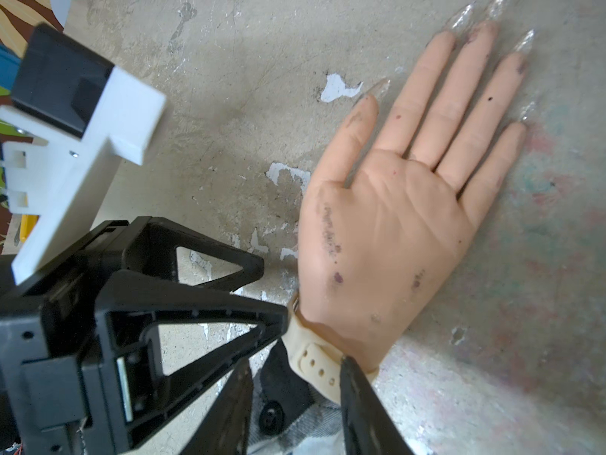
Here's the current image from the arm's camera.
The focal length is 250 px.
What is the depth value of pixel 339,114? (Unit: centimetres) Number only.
18.9
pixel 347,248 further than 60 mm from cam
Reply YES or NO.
YES
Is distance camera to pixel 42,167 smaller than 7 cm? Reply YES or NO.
NO
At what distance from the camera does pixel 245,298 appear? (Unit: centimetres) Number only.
12.2
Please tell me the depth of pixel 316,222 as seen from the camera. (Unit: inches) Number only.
5.2
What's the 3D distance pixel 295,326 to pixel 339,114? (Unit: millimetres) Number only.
141
